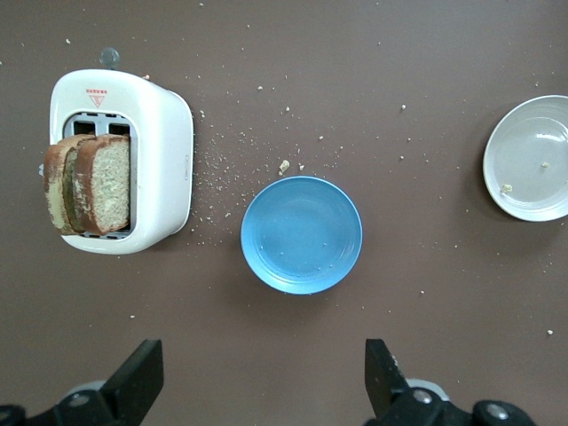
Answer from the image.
Question: To push the toaster away from the gripper, which side of it should your hand go on, right or left, as seen from the camera?
[1] left
[2] right
Answer: 2

Question: Starting from the middle of the photo, should the arm slide left or right to touch the toaster?
[1] left
[2] right
Answer: 1

